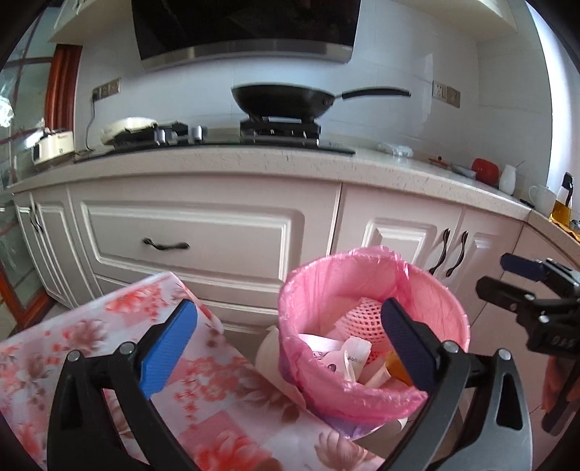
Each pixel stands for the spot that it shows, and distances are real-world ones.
> Determine the distance from point x=183, y=398 to point x=385, y=183. Answer in a sentence.
The vector from point x=183, y=398 to point x=385, y=183 has a length of 0.414 metres.
> From the camera's point of view, is point x=161, y=114 more than 1.9 metres away?
no
> What depth does the camera see point x=183, y=398 at? Answer in a sentence.
Measured from the camera, point x=183, y=398 is 0.170 metres away.
> I want to know how far point x=375, y=126 is from the camera. Answer in a sentence.
From where the picture was taken, point x=375, y=126 is about 0.811 metres away.
> Between point x=186, y=361 and point x=145, y=77, what's the distance? Answer in a sentence.
The real-world distance between point x=186, y=361 and point x=145, y=77 is approximately 1.200 metres.
> Give me the range from the camera to point x=104, y=249. Answer in a sentence.
Measured from the camera, point x=104, y=249 is 0.484 metres away.
> I need to know which of point x=385, y=183 and point x=145, y=77 is farther from the camera. Answer in a sentence.
Of point x=385, y=183 and point x=145, y=77, the camera is farther from point x=145, y=77.
> what is distance between point x=161, y=114 and point x=375, y=126
Answer in a sentence.
The distance separating point x=161, y=114 and point x=375, y=126 is roughly 0.969 metres.
